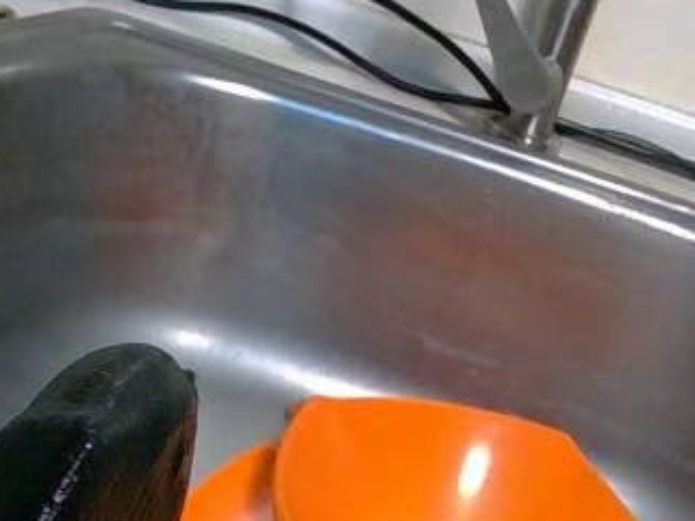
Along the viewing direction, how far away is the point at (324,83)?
0.505 m
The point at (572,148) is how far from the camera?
0.536 m
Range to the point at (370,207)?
0.501 m
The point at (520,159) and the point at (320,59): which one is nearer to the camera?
the point at (520,159)
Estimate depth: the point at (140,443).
0.082 m
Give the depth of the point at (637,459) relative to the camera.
0.502 m
